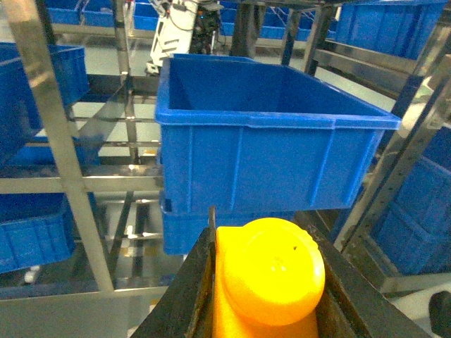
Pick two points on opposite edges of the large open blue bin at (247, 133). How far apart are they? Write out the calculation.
Physical size ≈ 33.0 cm
Edges: (161, 135), (383, 132)
Size in the image = √((383 - 161)² + (135 - 132)²) = 222 px
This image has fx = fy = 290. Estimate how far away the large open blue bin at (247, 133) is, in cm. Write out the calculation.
Depth = focal length · physical size / size in the image = 290 · 33.0 / 222 = 43.1 cm
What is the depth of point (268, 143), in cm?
39.9
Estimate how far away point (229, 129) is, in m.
0.378
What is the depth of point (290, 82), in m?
0.785
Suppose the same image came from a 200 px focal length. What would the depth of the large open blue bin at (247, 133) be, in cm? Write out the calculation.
Depth = focal length · physical size / size in the image = 200 · 33.0 / 222 = 29.7 cm
